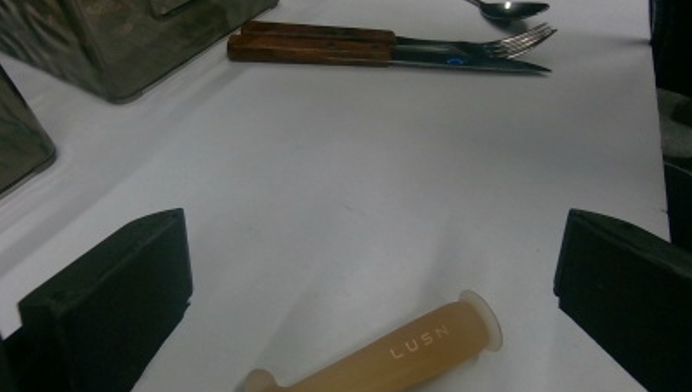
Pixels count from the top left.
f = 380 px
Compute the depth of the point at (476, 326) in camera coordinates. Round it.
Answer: Approximately 12 cm
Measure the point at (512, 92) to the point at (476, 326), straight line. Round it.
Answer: Approximately 17 cm
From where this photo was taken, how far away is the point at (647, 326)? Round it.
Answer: Approximately 6 cm
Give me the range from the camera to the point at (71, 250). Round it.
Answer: Approximately 14 cm
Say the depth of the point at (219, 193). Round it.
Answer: Approximately 16 cm
